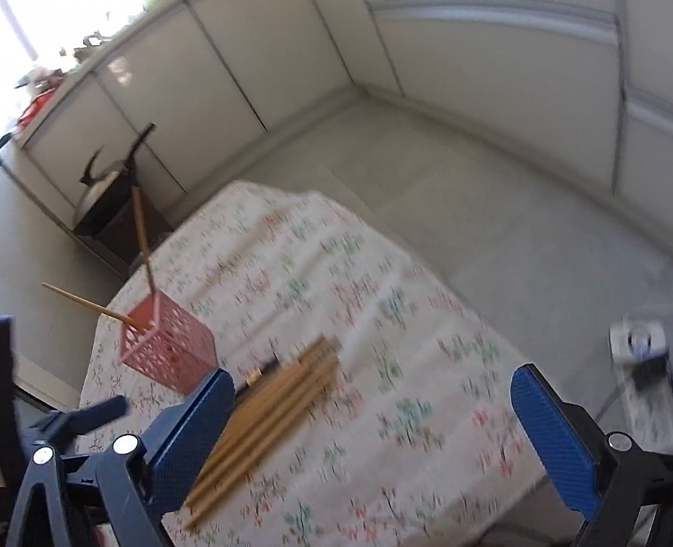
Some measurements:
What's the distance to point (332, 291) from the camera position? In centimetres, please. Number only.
37.3
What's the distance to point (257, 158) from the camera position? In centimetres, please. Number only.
132.6
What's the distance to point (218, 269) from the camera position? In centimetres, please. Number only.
48.8
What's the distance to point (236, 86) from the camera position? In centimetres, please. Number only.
110.1
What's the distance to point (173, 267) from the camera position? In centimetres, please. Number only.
56.0
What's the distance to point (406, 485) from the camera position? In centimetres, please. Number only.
22.1
